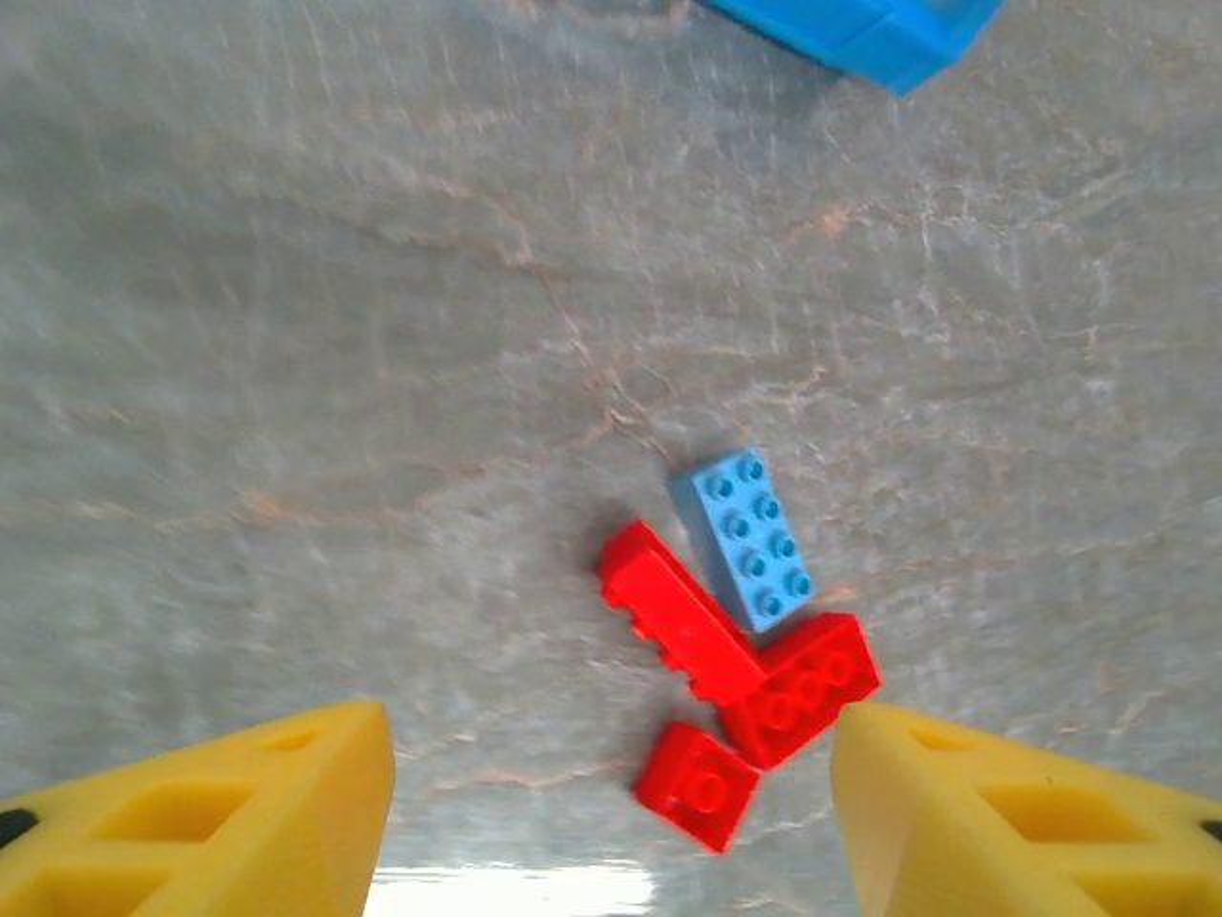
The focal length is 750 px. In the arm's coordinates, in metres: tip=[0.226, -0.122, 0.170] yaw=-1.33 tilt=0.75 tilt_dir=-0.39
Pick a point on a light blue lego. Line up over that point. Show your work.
Light blue lego: pixel (755, 539)
Spot straight below the gripper: (370, 635)
Error right in the image ~ 0.136 m
Error up in the image ~ 0.028 m
Image right, in the arm's axes = (cos(yaw), sin(yaw)) = (cos(-1.33), sin(-1.33)) = (0.238, -0.971)
Image up, in the arm's axes = (-sin(yaw), cos(yaw)) = (0.971, 0.238)
Move = error right * image right + error up * image up = 0.136 * (0.238, -0.971) + 0.028 * (0.971, 0.238) = (0.060, -0.125) m
Target = tip + move = (0.226, -0.122) + (0.060, -0.125) = (0.286, -0.247) m
Distance to move = sqrt(0.060**2 + (-0.125)**2) = 0.139 m
Lined up before moving (within 0.02 m)? 0.139 >= 0.02, so no
